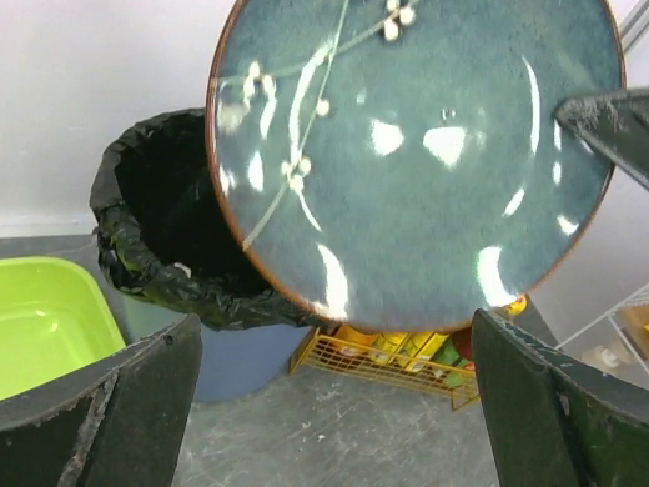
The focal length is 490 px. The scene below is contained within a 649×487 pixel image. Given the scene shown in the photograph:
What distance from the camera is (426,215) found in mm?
270

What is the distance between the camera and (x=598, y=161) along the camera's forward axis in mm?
257

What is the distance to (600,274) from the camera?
0.842 meters

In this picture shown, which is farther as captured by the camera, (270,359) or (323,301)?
(270,359)

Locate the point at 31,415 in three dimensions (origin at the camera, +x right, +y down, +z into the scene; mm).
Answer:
(-46, 27, 77)

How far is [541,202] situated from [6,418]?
262 mm

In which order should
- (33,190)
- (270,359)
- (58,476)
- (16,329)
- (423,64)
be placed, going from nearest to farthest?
(58,476)
(423,64)
(270,359)
(16,329)
(33,190)

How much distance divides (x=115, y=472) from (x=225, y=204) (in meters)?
0.157

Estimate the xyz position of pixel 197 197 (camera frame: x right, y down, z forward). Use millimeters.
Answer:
(-143, -51, 562)

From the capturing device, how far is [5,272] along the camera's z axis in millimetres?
547

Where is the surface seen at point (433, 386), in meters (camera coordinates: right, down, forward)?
(0.154, 0.202, 0.676)

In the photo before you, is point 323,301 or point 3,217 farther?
point 3,217

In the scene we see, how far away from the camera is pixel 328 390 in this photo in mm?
656

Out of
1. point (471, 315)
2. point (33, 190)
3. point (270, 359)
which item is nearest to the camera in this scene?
point (471, 315)

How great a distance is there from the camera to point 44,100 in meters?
0.559

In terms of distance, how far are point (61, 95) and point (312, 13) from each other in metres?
0.446

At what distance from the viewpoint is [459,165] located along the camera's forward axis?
266mm

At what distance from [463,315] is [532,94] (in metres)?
0.124

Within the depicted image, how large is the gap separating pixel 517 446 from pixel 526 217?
0.615 ft

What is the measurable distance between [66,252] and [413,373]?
0.497m

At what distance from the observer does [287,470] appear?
571 millimetres

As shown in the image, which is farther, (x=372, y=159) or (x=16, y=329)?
(x=16, y=329)

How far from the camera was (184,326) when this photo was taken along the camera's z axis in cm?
13.7
